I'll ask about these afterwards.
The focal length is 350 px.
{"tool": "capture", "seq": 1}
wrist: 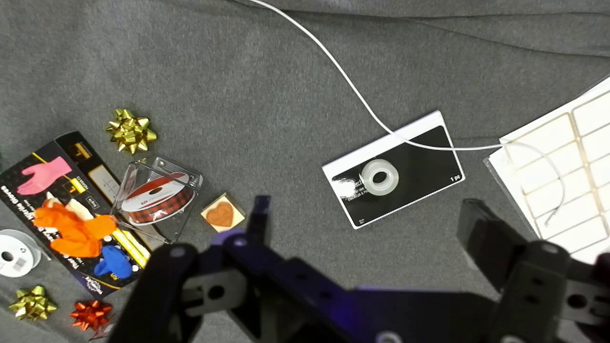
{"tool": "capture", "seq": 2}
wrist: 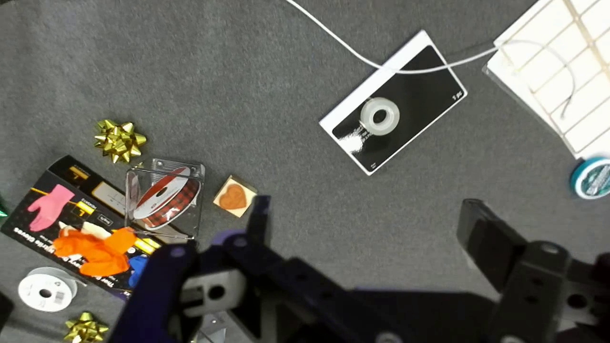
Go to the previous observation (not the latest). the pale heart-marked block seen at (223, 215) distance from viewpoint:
556 millimeters
